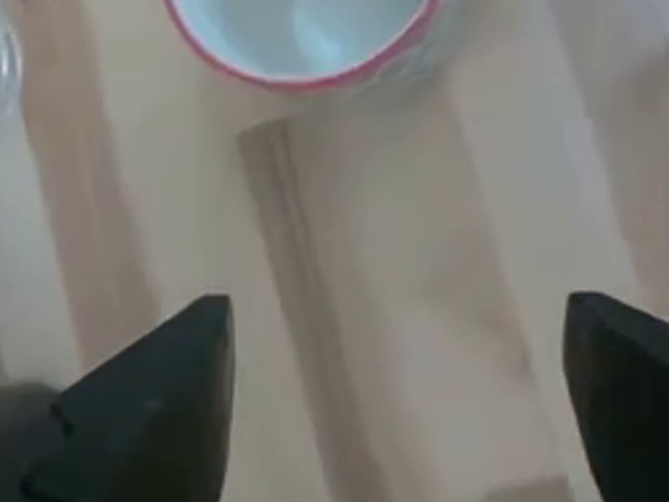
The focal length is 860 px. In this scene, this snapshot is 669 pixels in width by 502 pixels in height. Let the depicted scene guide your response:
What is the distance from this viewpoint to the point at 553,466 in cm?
32.0

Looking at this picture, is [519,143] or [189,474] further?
[519,143]

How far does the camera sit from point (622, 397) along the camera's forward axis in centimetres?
9.3

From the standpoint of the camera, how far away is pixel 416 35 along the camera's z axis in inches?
8.87

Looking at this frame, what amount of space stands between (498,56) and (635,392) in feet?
0.807

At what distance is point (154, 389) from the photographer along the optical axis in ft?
0.256

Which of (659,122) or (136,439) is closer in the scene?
(136,439)

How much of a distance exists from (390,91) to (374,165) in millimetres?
29

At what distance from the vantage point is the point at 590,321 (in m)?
0.100

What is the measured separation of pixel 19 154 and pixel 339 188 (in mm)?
142

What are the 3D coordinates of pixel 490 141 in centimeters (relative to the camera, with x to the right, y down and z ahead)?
(5.8, -4.1, 32.0)

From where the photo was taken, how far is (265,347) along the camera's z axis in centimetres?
34.3

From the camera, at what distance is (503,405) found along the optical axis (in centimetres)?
32.3

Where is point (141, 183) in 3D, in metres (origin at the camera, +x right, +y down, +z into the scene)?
(-0.080, -0.028, 0.352)

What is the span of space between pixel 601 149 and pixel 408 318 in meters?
0.094

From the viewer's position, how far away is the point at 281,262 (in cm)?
34.0

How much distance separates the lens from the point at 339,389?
1.107 feet

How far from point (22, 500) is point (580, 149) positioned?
0.281 m

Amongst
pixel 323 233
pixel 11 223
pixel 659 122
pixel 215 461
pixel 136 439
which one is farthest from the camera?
pixel 11 223

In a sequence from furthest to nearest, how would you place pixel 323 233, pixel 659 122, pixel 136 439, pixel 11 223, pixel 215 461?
pixel 11 223 → pixel 323 233 → pixel 659 122 → pixel 215 461 → pixel 136 439

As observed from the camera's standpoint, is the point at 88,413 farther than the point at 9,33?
No

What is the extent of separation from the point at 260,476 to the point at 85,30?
19.7 centimetres

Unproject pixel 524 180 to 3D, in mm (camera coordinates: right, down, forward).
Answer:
(70, -26, 318)
